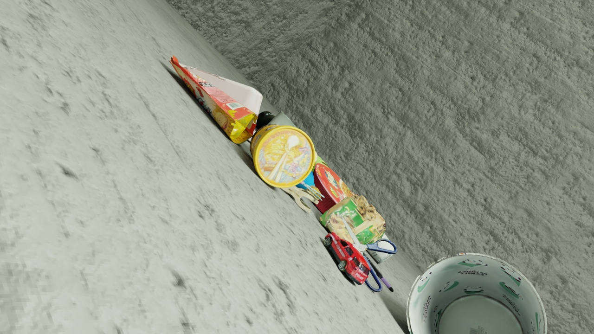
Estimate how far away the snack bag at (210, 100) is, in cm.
88.1
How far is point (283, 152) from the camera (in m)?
0.788
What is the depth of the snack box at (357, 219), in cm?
98.4
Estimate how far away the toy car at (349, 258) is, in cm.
78.6
